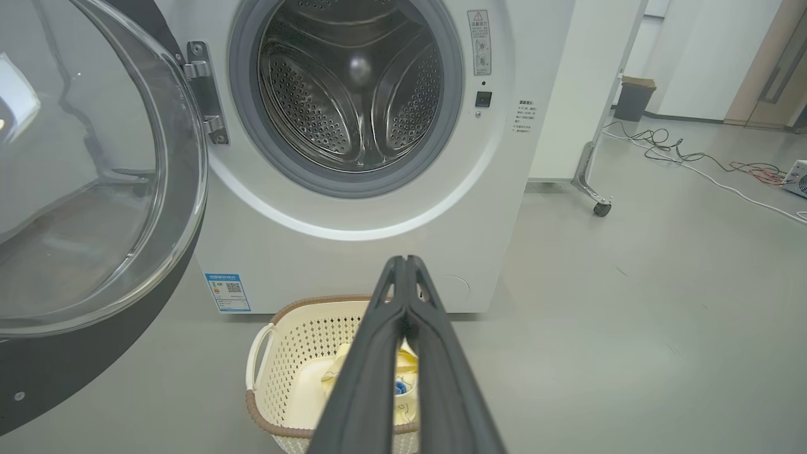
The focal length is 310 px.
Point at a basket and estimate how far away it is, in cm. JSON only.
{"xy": [315, 325], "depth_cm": 56.8}
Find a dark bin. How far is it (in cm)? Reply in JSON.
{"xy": [637, 87], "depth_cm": 267.5}
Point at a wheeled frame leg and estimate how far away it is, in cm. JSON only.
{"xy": [603, 205], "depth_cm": 114.8}
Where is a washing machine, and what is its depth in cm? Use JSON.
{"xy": [405, 188], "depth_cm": 53.7}
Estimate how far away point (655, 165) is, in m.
1.700
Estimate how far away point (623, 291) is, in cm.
81.2
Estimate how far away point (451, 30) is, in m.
0.410
